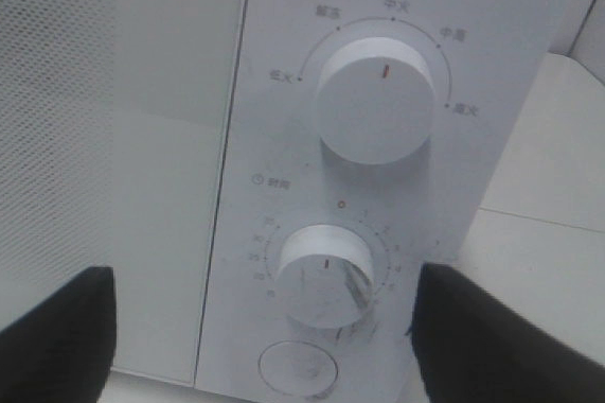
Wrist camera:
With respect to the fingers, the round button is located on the right.
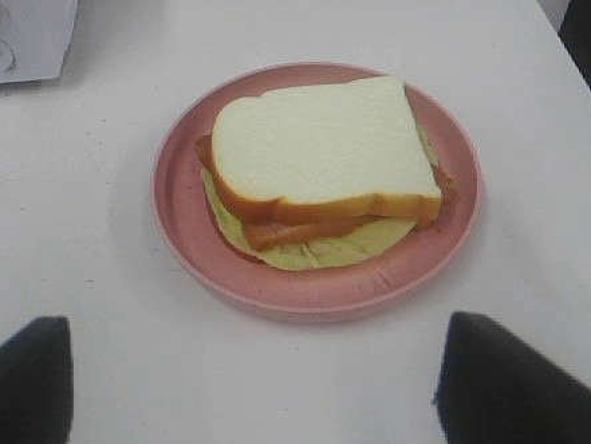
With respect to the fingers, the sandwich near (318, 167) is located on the right.
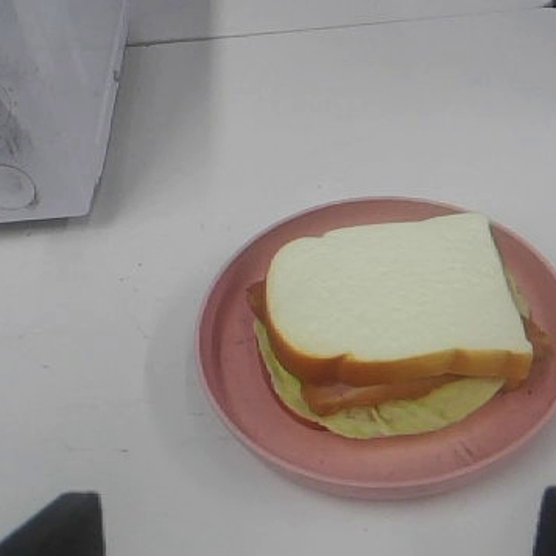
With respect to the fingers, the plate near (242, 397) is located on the left.
